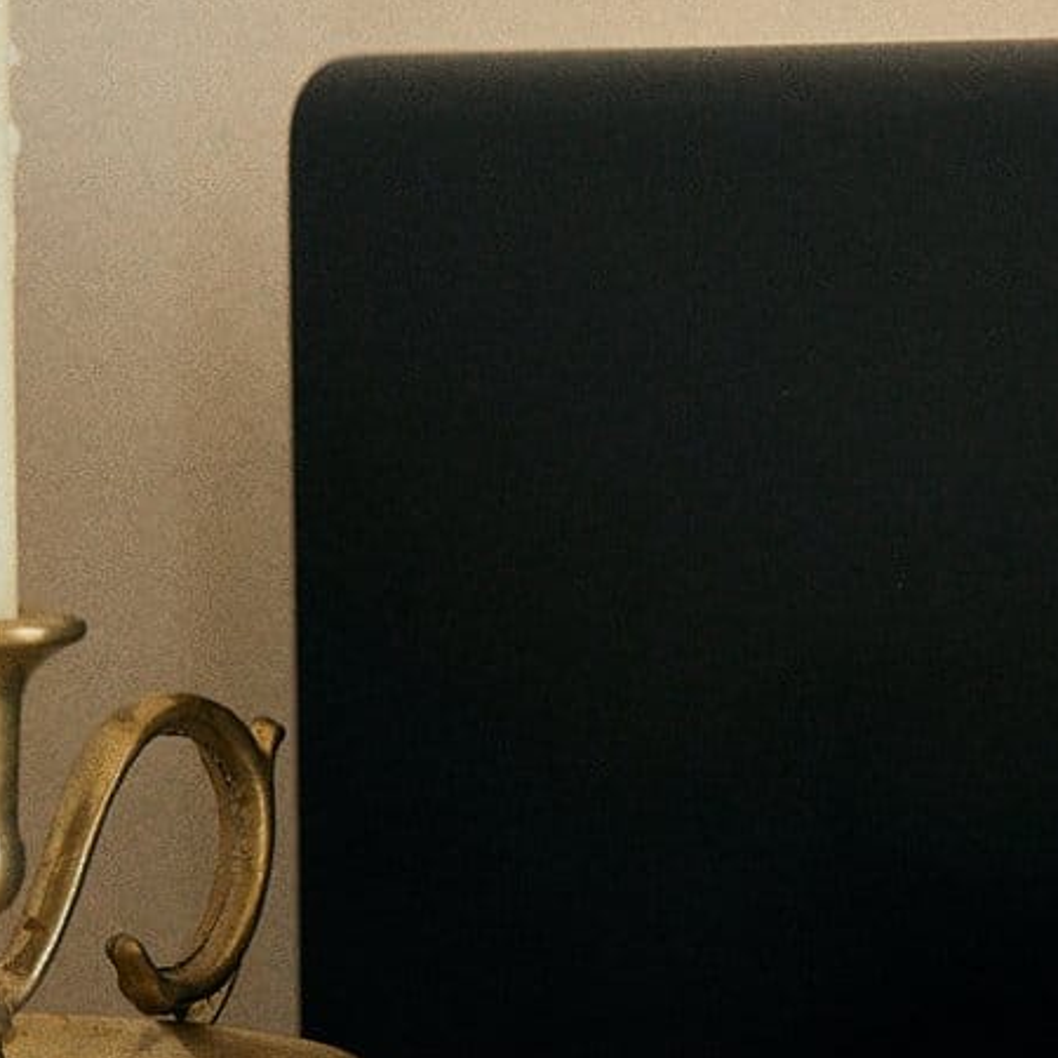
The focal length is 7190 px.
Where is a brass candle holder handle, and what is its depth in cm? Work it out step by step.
Location: (90, 821)
Edge pixels: (5, 1023), (222, 704)
Apparent size = √((222 - 5)² + (1023 - 704)²) = 386 px
True size ≈ 6.0 cm
Depth = focal length × true size / apparent size = 7190 × 6.0 / 386 = 111.8 cm
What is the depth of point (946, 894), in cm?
111.1
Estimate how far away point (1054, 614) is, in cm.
109.0
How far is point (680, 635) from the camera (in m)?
1.157
